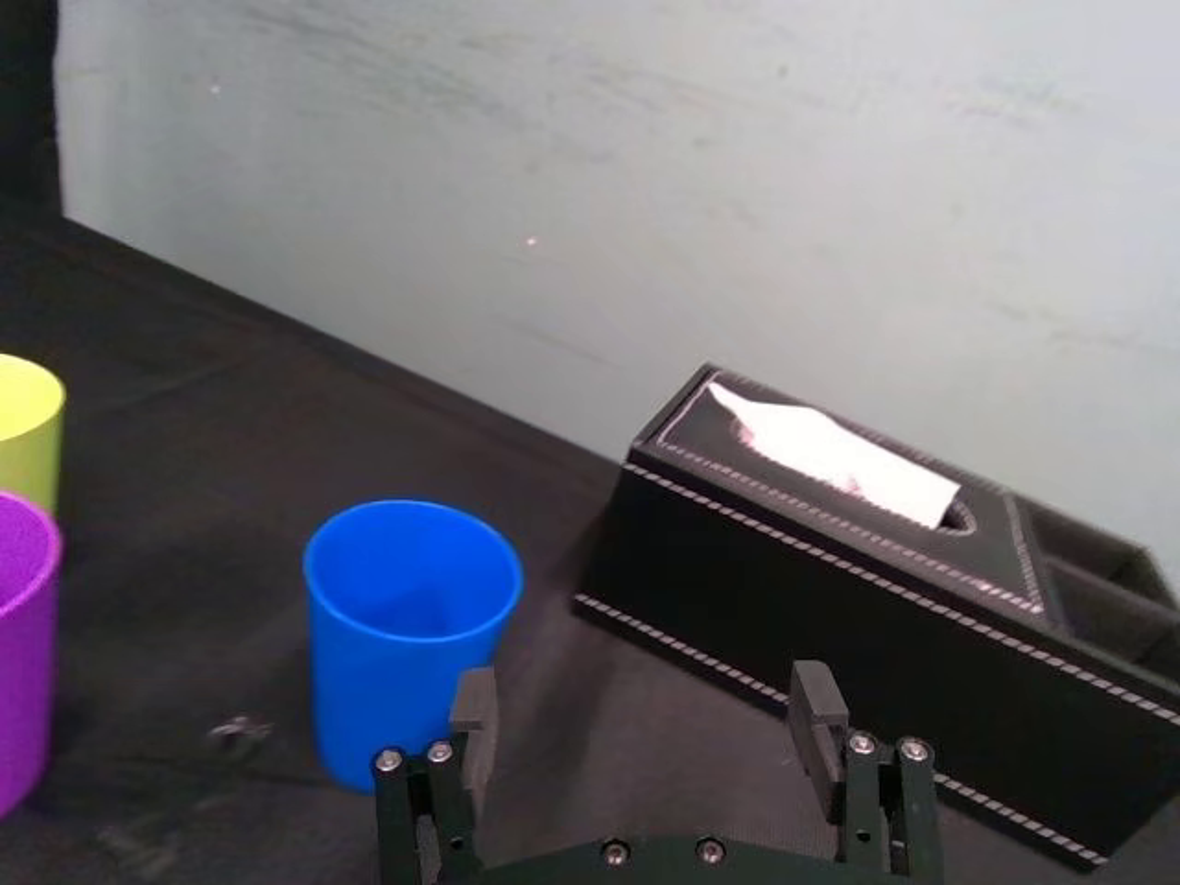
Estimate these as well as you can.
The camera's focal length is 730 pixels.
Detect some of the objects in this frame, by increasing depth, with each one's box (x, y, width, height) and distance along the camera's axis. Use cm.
- purple cup: [0, 492, 63, 325]; 19.6 cm
- yellow cup: [0, 354, 65, 159]; 24.8 cm
- blue cup: [304, 500, 220, 291]; 25.9 cm
- black tissue box: [575, 367, 605, 500]; 26.5 cm
- white tissue: [708, 384, 251, 143]; 33.7 cm

